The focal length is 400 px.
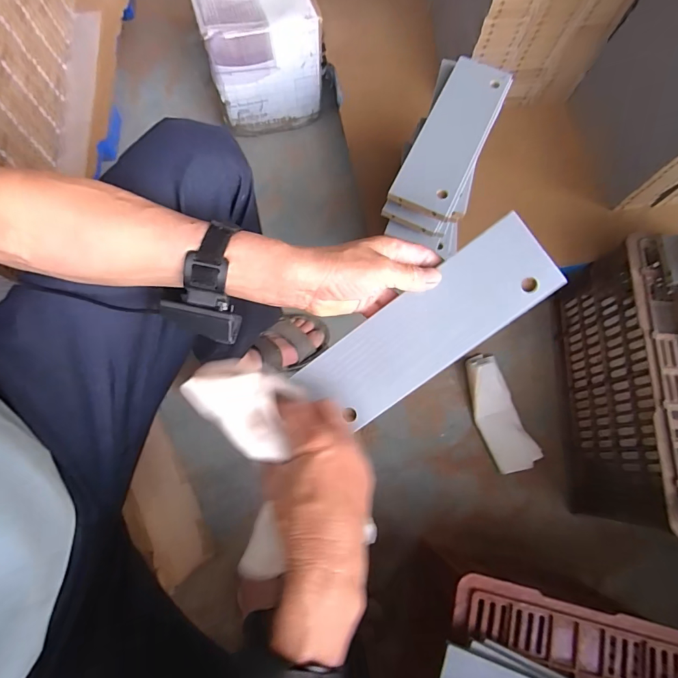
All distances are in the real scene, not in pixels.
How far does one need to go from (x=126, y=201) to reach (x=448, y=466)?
679 millimetres

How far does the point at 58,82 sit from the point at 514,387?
1088 millimetres

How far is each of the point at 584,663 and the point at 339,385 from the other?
0.446 m

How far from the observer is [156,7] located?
3.387ft

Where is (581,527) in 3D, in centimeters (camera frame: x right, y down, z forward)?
(44.0, 34.1, 72.2)

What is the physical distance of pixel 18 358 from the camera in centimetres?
38.2

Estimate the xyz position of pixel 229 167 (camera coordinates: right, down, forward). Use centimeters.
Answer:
(-10.4, -16.5, 38.1)

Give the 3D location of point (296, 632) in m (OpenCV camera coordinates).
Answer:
(-0.026, 0.182, 0.247)

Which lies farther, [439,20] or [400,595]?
[439,20]

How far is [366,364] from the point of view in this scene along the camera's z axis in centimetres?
39.1

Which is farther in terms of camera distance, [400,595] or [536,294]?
[400,595]

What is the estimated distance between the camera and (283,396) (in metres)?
0.379

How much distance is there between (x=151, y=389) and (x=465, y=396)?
0.579 metres

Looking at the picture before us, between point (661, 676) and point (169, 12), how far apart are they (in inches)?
63.57

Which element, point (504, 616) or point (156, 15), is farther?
point (156, 15)

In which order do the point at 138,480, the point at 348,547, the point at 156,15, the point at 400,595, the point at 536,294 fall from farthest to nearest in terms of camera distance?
1. the point at 156,15
2. the point at 400,595
3. the point at 138,480
4. the point at 536,294
5. the point at 348,547

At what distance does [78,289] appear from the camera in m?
0.371

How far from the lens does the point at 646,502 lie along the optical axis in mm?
642

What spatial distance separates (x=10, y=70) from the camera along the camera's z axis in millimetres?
658

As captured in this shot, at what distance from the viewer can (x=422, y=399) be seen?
2.560 feet

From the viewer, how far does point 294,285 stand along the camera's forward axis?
1.113 ft

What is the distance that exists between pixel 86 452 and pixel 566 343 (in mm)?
810

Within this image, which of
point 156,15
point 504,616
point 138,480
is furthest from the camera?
point 156,15
